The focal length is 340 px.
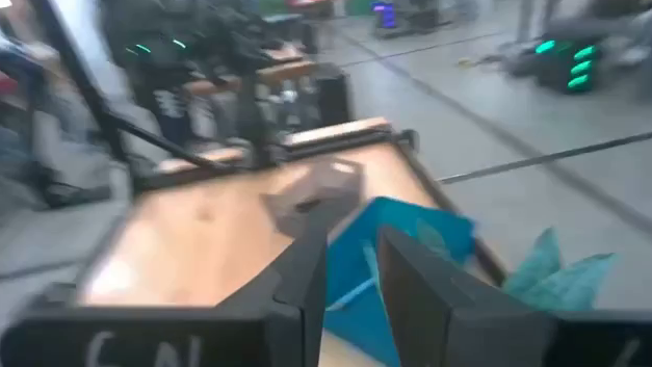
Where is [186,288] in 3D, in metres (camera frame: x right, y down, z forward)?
(-0.249, 0.188, 0.600)

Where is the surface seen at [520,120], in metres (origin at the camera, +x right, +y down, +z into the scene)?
(1.658, -0.541, 2.861)

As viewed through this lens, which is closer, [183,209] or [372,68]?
[183,209]

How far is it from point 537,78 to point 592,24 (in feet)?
1.97

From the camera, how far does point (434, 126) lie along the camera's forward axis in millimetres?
2949

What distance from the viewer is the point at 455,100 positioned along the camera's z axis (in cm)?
336.8

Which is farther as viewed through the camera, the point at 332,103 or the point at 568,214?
the point at 332,103

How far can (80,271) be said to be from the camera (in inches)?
26.52

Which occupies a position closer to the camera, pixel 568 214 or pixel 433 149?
pixel 568 214

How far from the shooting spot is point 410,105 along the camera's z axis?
11.193ft

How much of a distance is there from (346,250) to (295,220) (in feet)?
0.47

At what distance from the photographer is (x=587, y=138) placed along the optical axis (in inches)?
97.33

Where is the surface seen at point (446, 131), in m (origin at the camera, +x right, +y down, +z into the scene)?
(1.018, -0.440, 2.846)

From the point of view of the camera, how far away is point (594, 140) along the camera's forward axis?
2432 millimetres

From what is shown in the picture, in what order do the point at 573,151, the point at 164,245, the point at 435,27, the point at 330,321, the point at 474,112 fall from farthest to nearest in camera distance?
1. the point at 435,27
2. the point at 474,112
3. the point at 573,151
4. the point at 164,245
5. the point at 330,321

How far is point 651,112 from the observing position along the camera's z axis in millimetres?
2654

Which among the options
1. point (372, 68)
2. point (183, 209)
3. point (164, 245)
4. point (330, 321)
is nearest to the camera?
point (330, 321)

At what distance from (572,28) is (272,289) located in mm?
3866

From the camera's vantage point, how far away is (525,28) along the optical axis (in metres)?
3.88

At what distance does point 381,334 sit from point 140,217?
0.64 meters

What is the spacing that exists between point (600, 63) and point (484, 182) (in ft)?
6.49

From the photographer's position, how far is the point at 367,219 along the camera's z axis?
0.62 m

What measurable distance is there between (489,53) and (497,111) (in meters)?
1.49
